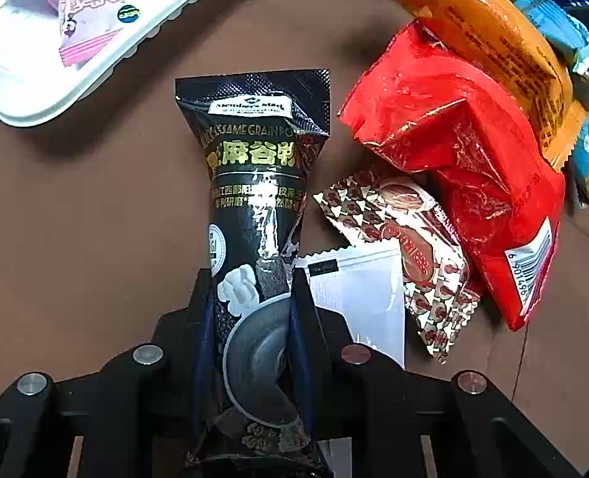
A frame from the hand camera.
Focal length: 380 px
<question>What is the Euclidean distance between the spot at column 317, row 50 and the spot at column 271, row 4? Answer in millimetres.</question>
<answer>approx. 40 mm</answer>
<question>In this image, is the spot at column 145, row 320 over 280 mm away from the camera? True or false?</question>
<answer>false</answer>
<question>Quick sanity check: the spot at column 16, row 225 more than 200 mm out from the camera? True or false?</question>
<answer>false</answer>
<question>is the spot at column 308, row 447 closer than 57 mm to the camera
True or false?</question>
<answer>false</answer>
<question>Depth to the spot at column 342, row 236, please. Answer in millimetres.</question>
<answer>approx. 157 mm</answer>
